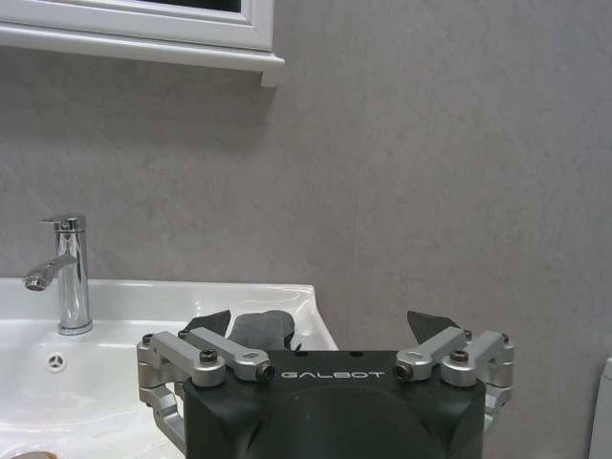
The towel located at 261,326 lies at roughly 21.7 in from the camera.
In camera coordinates, the surface at 133,60 has a depth of 24.9 in.
Looking through the camera, the surface at 118,309 is about 25.6 in away.
The camera depth at the surface at 540,373 is 32.2 in.
The distance from the camera to the surface at 230,127 is 26.4 in.
The photo places the surface at 45,120 at a depth of 24.6 in.
From the lens, the surface at 213,285 is about 26.9 in away.
